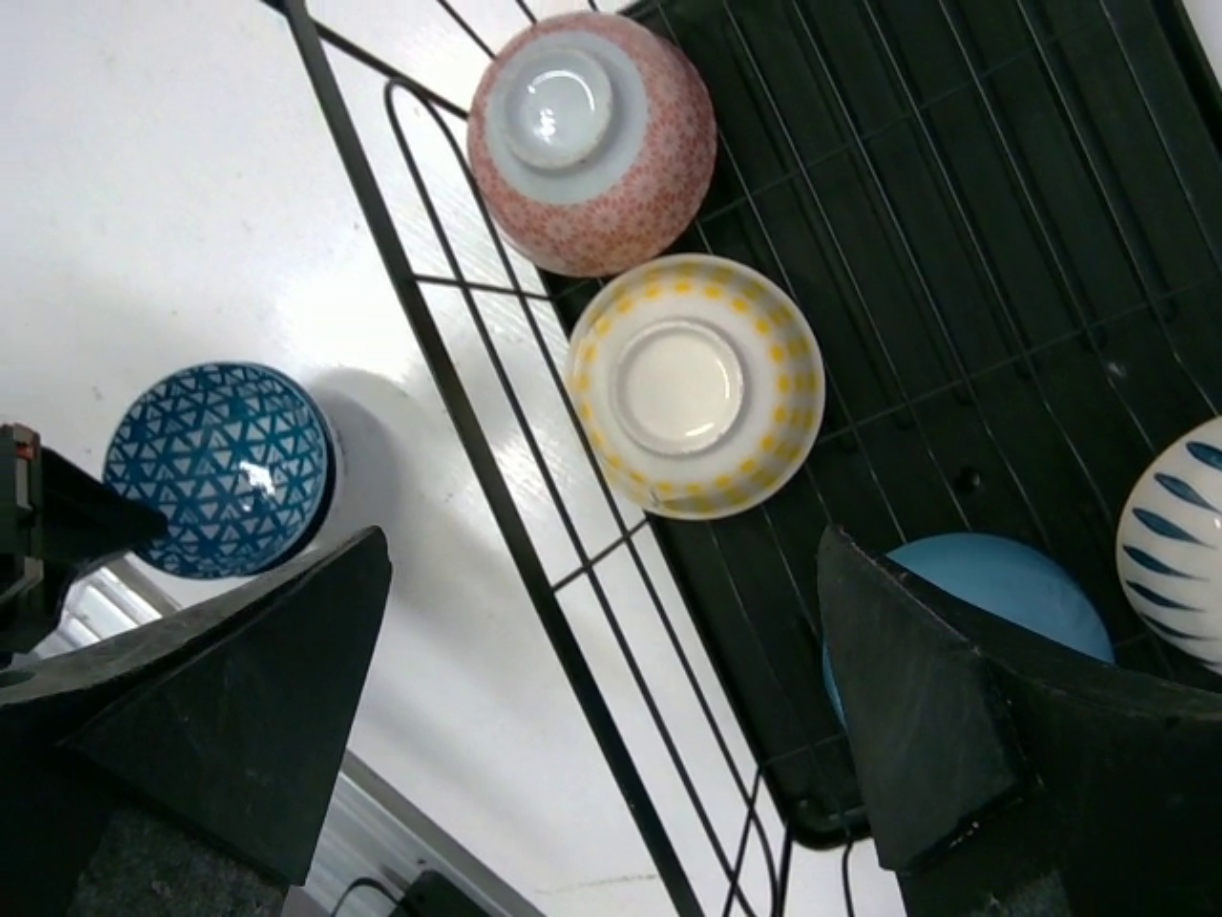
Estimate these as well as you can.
Input: For someone facing the lens head-on, which arm, left or right, could reach the striped bowl near x=1169, y=539 without crossing their body?
Output: left
Input: Poking the striped bowl near x=1169, y=539 so it moves away from the image's vertical centre line: right or left side?
Output: left
